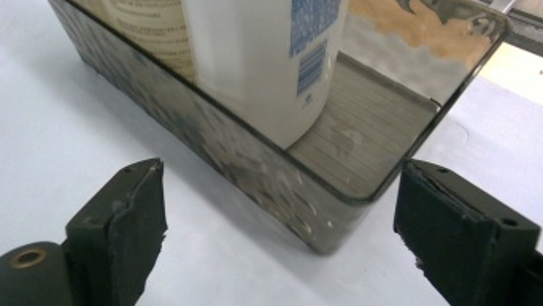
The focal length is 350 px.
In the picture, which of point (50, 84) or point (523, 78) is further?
point (523, 78)

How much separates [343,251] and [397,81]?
14.4 cm

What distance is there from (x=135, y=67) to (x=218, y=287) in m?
0.135

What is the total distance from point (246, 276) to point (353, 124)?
0.428 ft

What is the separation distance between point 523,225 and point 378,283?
0.448 ft

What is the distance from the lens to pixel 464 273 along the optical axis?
0.250ft

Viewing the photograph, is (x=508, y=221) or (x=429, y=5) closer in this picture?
(x=508, y=221)

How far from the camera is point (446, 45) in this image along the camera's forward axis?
230 mm

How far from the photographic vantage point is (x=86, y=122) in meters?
0.245

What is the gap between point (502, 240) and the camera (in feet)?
0.226

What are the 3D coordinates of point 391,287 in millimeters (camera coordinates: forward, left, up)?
(191, -65, -74)

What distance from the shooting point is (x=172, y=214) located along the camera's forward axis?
0.685ft

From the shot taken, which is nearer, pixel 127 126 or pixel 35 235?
pixel 35 235

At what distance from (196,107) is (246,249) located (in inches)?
3.43

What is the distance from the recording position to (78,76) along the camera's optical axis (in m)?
0.270

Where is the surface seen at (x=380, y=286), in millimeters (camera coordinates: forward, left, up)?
(191, -59, -73)

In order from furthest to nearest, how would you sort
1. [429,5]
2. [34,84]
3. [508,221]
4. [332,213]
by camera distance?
[34,84]
[429,5]
[332,213]
[508,221]

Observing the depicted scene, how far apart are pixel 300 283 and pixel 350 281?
0.027 m

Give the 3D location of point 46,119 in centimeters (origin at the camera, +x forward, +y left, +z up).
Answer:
(24.6, 16.8, 2.5)

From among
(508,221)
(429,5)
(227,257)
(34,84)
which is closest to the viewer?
(508,221)

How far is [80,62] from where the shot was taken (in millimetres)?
279

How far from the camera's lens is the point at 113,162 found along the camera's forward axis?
228mm

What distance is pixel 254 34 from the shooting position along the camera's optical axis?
143 mm
